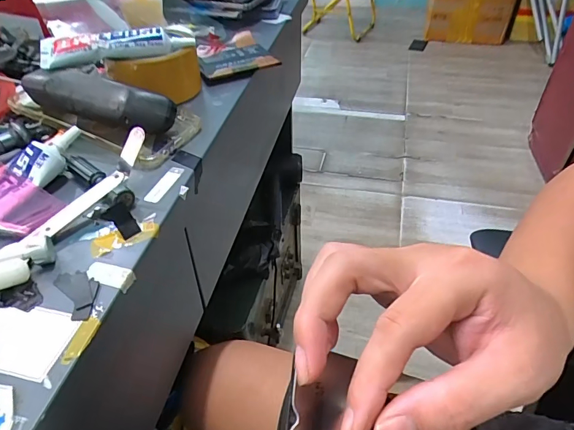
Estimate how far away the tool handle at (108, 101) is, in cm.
37.4
